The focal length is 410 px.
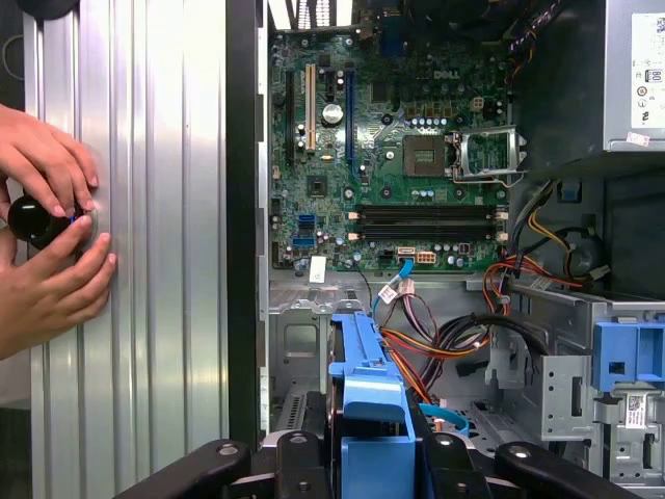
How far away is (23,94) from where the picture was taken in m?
0.47

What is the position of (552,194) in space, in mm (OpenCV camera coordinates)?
(232, -64, 432)

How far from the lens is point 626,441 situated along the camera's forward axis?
28.6cm

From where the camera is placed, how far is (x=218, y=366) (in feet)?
1.48

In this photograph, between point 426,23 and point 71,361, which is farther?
point 71,361

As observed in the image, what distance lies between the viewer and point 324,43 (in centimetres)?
42.0

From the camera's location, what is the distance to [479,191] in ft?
1.39

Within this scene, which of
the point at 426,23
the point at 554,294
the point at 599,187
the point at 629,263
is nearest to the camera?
the point at 554,294

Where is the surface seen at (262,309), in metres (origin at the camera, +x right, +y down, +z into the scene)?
(-0.048, 0.037, 0.279)

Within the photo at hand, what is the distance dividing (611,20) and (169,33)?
1.334 ft

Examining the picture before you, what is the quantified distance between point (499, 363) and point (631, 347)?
0.13 meters

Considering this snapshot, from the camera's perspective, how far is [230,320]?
0.27m

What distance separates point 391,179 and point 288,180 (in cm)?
10.6

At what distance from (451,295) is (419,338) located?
0.06 metres

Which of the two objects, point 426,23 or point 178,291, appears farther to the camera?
point 178,291

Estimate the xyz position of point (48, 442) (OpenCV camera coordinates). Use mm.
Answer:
(-317, 208, 452)

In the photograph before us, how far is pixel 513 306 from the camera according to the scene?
0.41m

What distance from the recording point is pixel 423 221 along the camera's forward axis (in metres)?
0.42

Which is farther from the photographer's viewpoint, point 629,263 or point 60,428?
point 60,428

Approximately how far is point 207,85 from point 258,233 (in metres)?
0.25

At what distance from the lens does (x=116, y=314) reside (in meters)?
0.45

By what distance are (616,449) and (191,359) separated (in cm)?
39.2

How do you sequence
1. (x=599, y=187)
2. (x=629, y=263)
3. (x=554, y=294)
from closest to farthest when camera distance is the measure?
(x=554, y=294) < (x=629, y=263) < (x=599, y=187)
